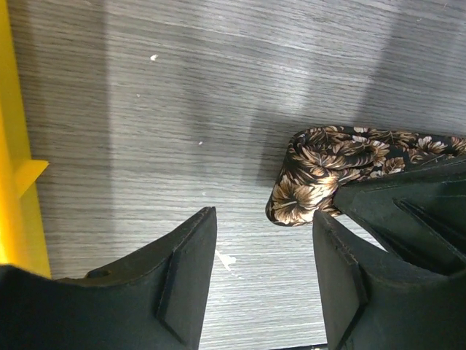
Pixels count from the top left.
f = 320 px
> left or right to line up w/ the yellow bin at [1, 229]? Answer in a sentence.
From the hand's current position, the yellow bin is to the left.
